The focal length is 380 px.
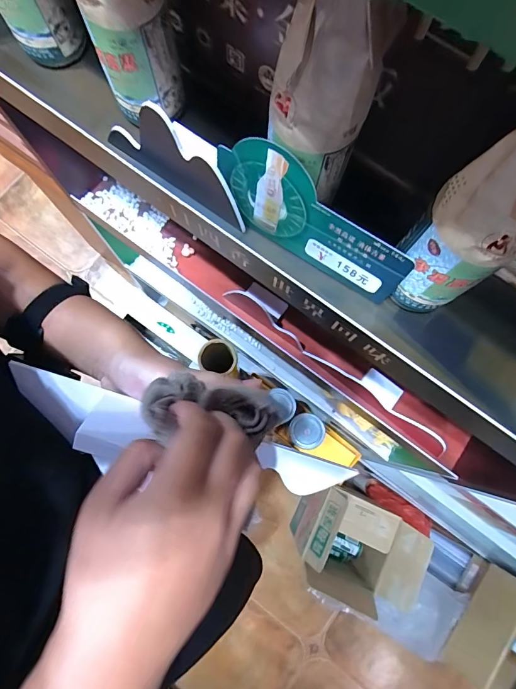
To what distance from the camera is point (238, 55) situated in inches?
14.80

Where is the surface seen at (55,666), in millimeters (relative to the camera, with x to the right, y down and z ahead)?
(-98, 155, 184)

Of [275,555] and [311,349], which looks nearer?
[311,349]

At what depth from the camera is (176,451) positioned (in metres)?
0.226

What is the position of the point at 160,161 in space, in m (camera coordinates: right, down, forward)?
(-0.100, -0.187, 0.390)

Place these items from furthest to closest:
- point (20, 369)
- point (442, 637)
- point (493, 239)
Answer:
1. point (442, 637)
2. point (20, 369)
3. point (493, 239)

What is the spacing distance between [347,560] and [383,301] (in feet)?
3.512

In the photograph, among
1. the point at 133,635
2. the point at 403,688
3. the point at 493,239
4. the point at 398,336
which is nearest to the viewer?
the point at 133,635

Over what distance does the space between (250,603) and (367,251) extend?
1404 millimetres

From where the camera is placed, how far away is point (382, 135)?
0.351 meters

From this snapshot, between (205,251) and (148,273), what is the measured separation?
1.242 ft

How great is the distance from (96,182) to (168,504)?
74.1 centimetres

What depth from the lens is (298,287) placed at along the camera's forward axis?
0.377 m

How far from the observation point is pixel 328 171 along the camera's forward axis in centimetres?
31.7

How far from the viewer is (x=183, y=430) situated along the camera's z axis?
0.238 meters

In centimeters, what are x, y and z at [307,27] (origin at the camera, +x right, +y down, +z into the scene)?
(2.9, -18.6, 22.3)

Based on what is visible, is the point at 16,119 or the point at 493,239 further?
the point at 16,119

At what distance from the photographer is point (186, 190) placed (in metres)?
0.407

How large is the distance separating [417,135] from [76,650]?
427mm

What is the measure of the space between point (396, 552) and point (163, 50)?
1.153 m

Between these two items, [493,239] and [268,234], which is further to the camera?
[268,234]

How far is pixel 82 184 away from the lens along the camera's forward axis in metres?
0.724

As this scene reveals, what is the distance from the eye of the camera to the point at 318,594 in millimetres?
1281
